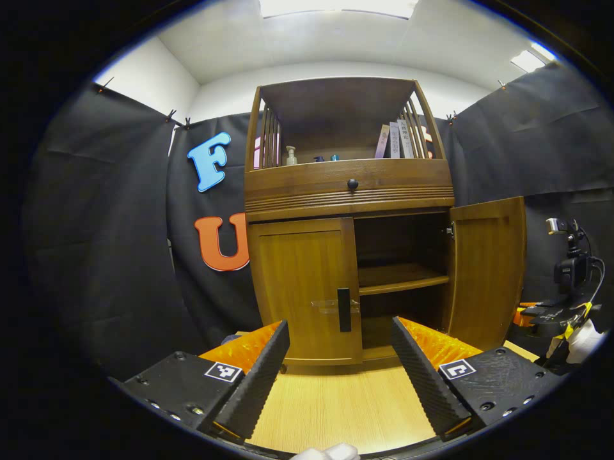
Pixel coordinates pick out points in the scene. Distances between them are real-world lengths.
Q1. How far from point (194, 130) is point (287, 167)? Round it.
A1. about 96 cm

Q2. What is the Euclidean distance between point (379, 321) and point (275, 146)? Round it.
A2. about 93 cm

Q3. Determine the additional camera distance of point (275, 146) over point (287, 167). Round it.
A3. about 26 cm

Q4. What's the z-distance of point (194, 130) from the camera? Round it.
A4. about 97 cm

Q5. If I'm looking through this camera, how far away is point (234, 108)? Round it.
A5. about 106 cm

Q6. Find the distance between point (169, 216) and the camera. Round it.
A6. about 94 cm

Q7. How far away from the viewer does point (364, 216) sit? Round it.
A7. about 48 cm

